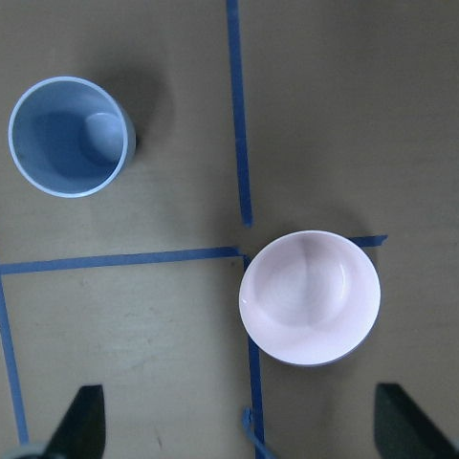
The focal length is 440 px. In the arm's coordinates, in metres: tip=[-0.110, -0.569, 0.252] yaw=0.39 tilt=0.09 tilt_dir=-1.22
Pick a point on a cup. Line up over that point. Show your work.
Cup: at (72, 134)
Going straight down, the gripper lands at: (221, 240)
Error right in the picture ≈ -0.130 m
Error up in the picture ≈ 0.098 m
Picture right, in the arm's axes = (cos(yaw), sin(yaw)) = (cos(0.39), sin(0.39)) = (0.925, 0.380)
Picture up, in the arm's axes = (-sin(yaw), cos(yaw)) = (-0.380, 0.925)
Move = error right · picture right + error up · picture up = -0.130 · (0.925, 0.380) + 0.098 · (-0.380, 0.925) = (-0.157, 0.041) m
Goal = tip + move = (-0.110, -0.569) + (-0.157, 0.041) = (-0.267, -0.528) m
Distance to move = √((-0.157)² + 0.041²) = 0.162 m
Lined up already (within 0.02 m)? 0.162 ≥ 0.02, so no
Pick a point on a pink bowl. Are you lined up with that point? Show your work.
Pink bowl: at (310, 295)
Going straight down, the gripper lands at: (221, 240)
Error right in the picture ≈ 0.083 m
Error up in the picture ≈ -0.053 m
Picture right, in the arm's axes = (cos(yaw), sin(yaw)) = (cos(0.39), sin(0.39)) = (0.925, 0.380)
Picture up, in the arm's axes = (-sin(yaw), cos(yaw)) = (-0.380, 0.925)
Move = error right · picture right + error up · picture up = 0.083 · (0.925, 0.380) + (-0.053) · (-0.380, 0.925) = (0.097, -0.017) m
Goal = tip + move = (-0.110, -0.569) + (0.097, -0.017) = (-0.013, -0.586) m
Distance to move = √(0.097² + (-0.017)²) = 0.098 m
Lined up (within 0.02 m)? 0.098 ≥ 0.02, so no
